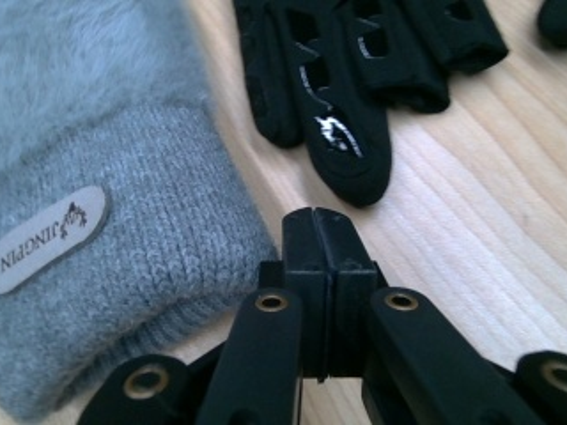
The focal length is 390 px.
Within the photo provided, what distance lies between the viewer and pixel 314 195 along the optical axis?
137 millimetres

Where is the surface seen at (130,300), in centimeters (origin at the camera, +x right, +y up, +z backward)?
(-4.2, -2.4, -10.5)

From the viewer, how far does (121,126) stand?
12.9cm

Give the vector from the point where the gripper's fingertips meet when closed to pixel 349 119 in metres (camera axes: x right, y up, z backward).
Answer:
(0.014, 0.040, -0.018)

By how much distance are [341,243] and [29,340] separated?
0.092 metres

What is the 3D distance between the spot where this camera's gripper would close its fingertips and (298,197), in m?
0.028

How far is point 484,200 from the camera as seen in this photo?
13.3 cm

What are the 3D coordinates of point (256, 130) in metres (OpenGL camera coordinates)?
(-0.010, 0.031, -0.146)

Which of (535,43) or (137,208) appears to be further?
(535,43)

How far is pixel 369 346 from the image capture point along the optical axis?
0.075 meters

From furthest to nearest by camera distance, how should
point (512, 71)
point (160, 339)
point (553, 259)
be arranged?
1. point (512, 71)
2. point (553, 259)
3. point (160, 339)

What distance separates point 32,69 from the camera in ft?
0.453

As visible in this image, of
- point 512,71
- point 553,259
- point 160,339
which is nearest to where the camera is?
point 160,339

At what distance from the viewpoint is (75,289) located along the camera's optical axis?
0.107 meters

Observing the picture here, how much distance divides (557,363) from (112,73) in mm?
148

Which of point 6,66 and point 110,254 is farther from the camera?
point 6,66

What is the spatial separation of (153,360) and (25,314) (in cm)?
7.2

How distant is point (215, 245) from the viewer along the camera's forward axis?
0.362 ft

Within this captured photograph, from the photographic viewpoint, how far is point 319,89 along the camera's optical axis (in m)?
0.135

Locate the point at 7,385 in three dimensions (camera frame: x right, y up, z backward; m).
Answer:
(-0.078, -0.049, -0.107)

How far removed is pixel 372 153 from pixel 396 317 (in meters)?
0.073

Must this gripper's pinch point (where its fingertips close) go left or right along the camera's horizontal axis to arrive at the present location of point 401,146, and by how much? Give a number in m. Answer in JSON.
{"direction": "right", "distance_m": 0.035}

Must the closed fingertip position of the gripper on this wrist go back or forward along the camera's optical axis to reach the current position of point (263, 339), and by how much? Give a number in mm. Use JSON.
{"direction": "back", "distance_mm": 52}

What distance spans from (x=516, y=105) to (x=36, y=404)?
7.46 inches

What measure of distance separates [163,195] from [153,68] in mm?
54

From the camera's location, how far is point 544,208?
13.1 centimetres

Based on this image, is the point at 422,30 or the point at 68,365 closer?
the point at 68,365
